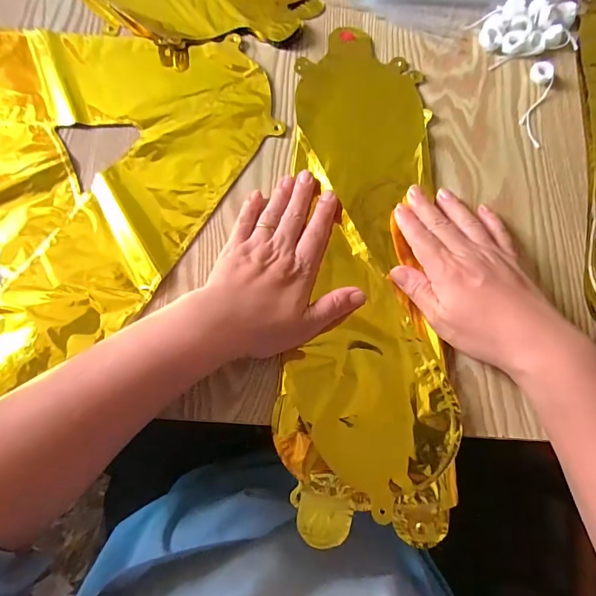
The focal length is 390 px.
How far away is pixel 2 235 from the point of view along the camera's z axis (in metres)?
0.325

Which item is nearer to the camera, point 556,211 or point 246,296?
point 246,296

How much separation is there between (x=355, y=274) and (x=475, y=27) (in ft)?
0.995

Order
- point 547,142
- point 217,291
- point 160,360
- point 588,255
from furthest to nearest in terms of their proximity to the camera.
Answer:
1. point 547,142
2. point 588,255
3. point 217,291
4. point 160,360

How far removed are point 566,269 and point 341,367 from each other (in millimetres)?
212

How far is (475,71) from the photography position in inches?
15.49

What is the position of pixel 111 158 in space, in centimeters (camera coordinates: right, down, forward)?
(-16.7, -12.5, 35.3)

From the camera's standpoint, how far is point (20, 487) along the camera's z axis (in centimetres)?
20.5

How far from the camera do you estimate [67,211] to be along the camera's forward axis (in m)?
0.338

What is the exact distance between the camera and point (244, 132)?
0.365m

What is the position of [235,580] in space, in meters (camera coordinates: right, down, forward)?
(-0.038, 0.171, 0.239)

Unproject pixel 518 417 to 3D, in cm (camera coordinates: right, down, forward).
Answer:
(16.8, 9.1, 29.9)

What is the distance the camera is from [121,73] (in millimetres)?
377

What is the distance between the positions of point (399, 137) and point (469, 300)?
177mm

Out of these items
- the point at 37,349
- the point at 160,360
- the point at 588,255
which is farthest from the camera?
the point at 588,255

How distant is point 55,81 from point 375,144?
0.305m

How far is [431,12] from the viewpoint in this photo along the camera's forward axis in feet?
1.361

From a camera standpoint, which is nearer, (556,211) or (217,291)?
(217,291)

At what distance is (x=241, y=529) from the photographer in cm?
35.9

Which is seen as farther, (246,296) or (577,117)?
(577,117)

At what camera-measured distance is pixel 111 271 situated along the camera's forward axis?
1.047 ft

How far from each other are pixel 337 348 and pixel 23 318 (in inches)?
9.70

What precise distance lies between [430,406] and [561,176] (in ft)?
0.823
